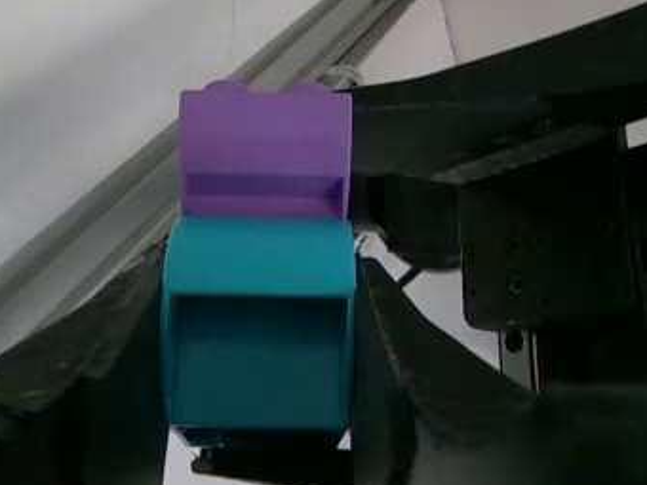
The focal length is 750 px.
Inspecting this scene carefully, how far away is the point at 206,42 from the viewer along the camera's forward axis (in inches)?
18.07

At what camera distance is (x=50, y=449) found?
0.073 metres

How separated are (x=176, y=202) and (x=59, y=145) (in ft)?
0.334

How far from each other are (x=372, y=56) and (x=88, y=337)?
1.835 feet

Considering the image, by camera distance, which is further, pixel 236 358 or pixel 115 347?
pixel 236 358

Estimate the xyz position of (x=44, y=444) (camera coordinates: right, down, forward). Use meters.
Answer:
(-0.027, 0.019, 0.071)

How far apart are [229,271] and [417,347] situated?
4.2cm

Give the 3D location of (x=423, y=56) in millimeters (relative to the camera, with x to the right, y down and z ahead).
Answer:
(96, -179, 709)

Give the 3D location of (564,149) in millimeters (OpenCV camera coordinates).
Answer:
(57, -22, 178)

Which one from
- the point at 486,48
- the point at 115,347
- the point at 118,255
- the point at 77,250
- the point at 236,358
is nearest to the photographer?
the point at 115,347

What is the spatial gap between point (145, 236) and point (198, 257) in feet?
1.055

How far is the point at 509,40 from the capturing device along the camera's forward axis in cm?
72.7

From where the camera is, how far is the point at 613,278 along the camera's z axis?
16.7cm

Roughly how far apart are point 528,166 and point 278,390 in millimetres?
95

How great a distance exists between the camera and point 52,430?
0.073 metres

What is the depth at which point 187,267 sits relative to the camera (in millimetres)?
126

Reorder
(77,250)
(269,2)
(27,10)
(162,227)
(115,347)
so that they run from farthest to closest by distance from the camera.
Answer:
(269,2), (162,227), (77,250), (27,10), (115,347)

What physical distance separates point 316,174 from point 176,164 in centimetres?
33.1

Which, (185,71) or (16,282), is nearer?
(16,282)

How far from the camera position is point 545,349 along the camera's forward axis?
0.618ft

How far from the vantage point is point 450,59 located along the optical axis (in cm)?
76.0

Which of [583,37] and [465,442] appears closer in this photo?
[465,442]

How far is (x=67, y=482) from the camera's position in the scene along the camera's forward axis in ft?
0.259
